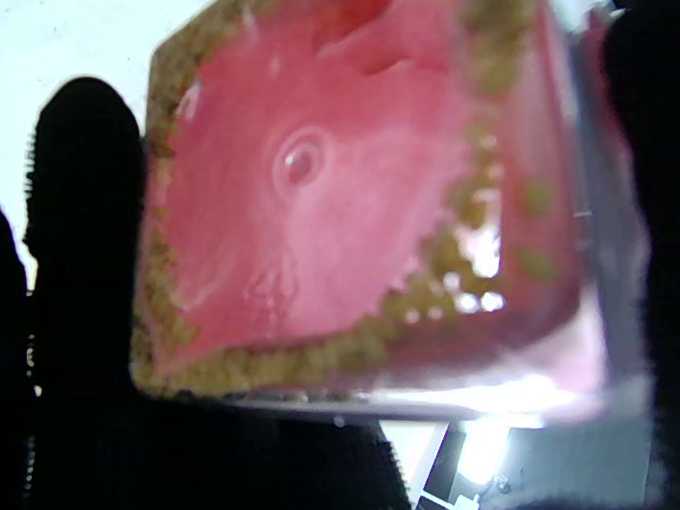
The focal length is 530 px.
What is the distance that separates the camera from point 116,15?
22.67 inches

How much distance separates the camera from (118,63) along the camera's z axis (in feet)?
1.883

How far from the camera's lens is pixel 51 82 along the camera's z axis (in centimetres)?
51.7

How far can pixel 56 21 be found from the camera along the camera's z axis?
20.63 inches

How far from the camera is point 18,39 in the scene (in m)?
0.494

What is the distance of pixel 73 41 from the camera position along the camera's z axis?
537 millimetres

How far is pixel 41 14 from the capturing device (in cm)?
51.4
